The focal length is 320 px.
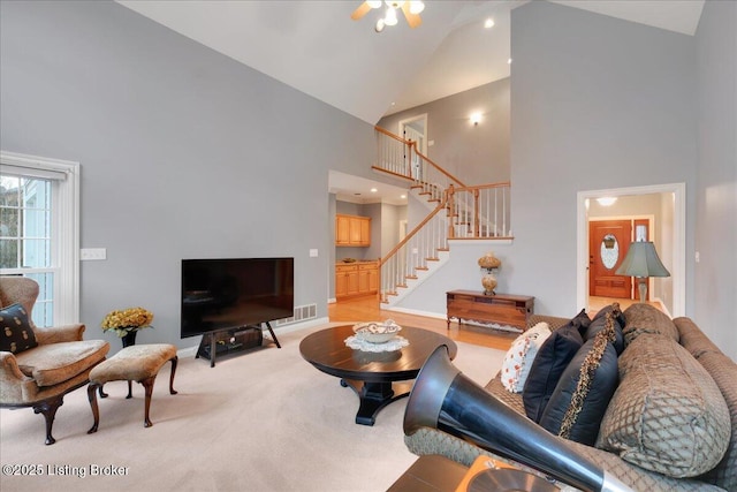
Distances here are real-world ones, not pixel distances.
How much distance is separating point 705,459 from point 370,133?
602 centimetres

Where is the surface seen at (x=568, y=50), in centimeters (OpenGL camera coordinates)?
(284, 279, -452)

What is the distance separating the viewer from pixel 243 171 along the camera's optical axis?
4.22 meters

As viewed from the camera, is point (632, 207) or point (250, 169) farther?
point (632, 207)

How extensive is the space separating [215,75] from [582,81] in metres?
4.90

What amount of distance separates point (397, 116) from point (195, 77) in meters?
6.06

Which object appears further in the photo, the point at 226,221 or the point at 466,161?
the point at 466,161

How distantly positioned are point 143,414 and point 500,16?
7.03 m

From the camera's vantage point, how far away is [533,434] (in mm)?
379

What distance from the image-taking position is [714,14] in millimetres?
2676

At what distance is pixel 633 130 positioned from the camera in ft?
13.4

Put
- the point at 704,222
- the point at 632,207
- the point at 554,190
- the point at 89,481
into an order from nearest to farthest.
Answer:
the point at 89,481
the point at 704,222
the point at 554,190
the point at 632,207

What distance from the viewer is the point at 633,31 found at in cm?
405

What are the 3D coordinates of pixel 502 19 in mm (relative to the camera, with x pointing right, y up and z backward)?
(2263, 3826, -5352)

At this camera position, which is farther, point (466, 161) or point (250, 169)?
point (466, 161)

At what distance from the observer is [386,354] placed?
8.03 ft

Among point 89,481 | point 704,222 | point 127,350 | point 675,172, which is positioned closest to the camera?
point 89,481

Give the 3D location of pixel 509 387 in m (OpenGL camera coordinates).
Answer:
(0.83, -0.83, -1.86)

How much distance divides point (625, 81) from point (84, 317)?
677 centimetres

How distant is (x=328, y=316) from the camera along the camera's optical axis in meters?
5.55

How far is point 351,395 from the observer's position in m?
2.71

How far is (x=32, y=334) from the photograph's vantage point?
2.40 m

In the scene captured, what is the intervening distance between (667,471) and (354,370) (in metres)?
1.63
